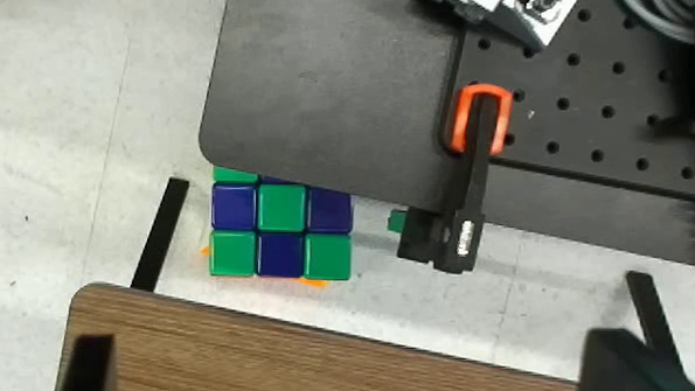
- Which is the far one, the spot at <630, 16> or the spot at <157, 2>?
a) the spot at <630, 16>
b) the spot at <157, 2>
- b) the spot at <157, 2>
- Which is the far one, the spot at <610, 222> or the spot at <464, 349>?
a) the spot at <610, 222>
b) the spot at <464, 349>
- b) the spot at <464, 349>
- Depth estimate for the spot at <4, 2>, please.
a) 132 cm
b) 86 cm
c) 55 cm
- a) 132 cm
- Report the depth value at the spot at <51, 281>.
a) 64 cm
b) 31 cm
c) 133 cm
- c) 133 cm
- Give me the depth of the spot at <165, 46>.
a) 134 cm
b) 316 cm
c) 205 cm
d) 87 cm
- a) 134 cm
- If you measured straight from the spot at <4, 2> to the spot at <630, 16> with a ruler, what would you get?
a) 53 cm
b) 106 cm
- b) 106 cm
